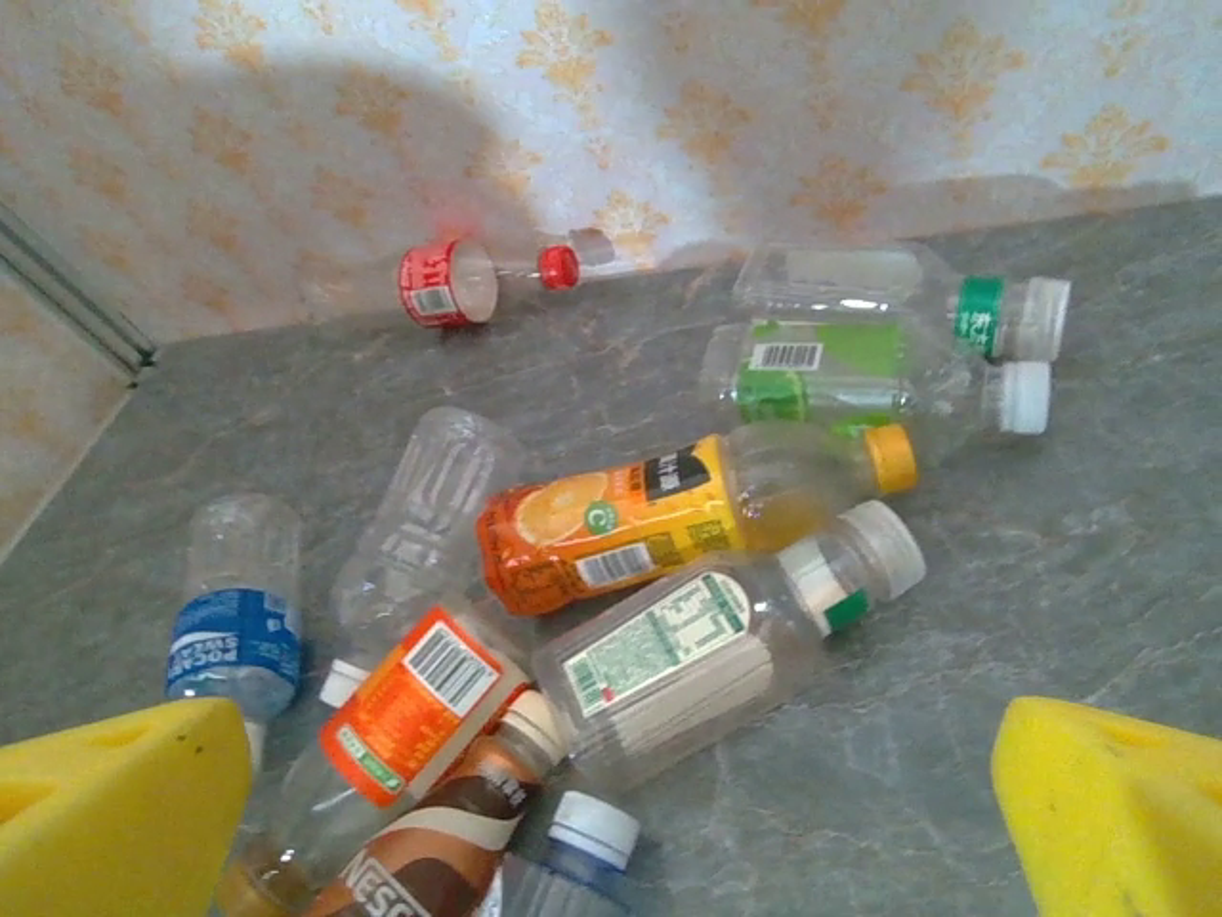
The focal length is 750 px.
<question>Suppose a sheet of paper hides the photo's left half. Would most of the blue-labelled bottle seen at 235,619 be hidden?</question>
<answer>yes</answer>
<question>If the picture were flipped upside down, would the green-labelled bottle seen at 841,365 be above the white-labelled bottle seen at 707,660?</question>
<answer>no</answer>
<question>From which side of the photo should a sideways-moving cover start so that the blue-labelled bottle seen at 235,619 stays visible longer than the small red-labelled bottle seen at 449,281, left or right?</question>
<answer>right</answer>
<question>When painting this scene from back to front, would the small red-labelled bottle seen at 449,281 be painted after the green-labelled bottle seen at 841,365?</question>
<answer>no</answer>
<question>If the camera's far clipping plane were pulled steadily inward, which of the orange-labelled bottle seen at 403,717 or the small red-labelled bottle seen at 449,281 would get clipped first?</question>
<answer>the small red-labelled bottle</answer>
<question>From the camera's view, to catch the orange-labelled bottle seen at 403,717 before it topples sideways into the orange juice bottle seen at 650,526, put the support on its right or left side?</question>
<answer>right</answer>
